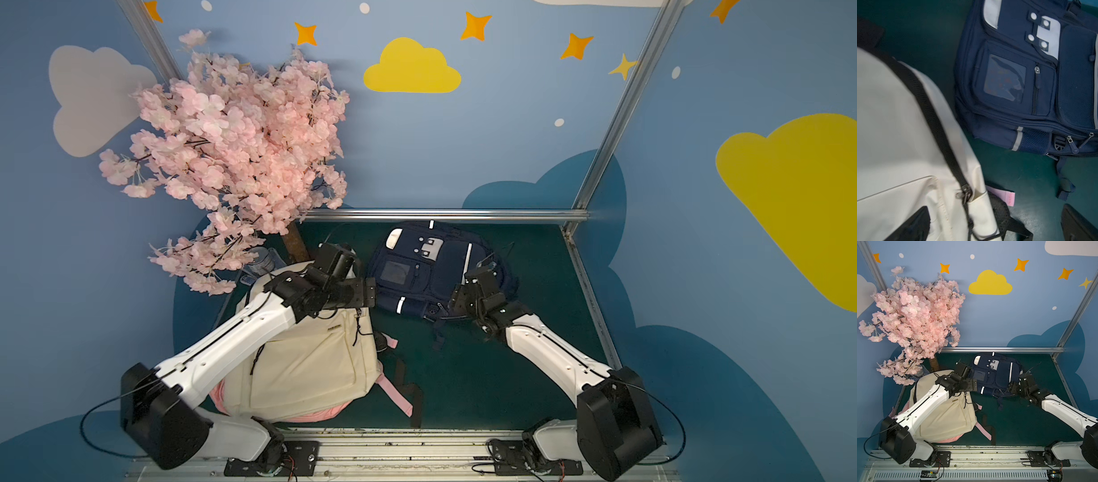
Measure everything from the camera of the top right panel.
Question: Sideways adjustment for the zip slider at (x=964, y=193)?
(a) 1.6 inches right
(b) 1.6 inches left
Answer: (b) 1.6 inches left

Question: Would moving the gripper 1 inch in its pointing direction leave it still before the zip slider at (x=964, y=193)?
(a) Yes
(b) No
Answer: (a) Yes

